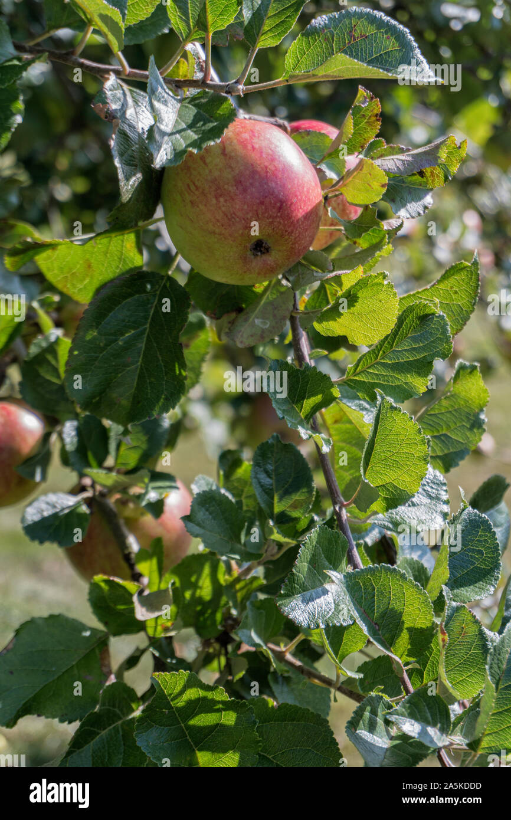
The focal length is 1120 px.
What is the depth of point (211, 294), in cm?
55.1
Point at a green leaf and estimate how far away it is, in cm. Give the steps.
Position in the image: (130, 349)
Opposite edges: (109, 418), (155, 274)
Apparent size = sqrt((155 - 109)^2 + (418 - 274)^2) = 151 px
Actual size: about 7.3 cm
Depth = focal length * actual size / apparent size = 1120 * 7.3 / 151 = 54.1 cm
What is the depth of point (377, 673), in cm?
48.7
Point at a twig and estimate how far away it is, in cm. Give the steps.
Position in the image: (143, 76)
Opposite edges: (13, 44), (318, 79)
Apparent size = sqrt((318 - 13)^2 + (79 - 44)^2) = 307 px
Actual size: about 14.7 cm
Depth = focal length * actual size / apparent size = 1120 * 14.7 / 307 = 53.6 cm
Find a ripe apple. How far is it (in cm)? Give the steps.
Position in the image: (243, 204)
Opposite edges: (189, 263), (296, 145)
Apparent size = sqrt((296 - 189)^2 + (263 - 145)^2) = 159 px
Actual size: about 7.0 cm
Depth = focal length * actual size / apparent size = 1120 * 7.0 / 159 = 49.3 cm
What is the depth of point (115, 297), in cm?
53.9
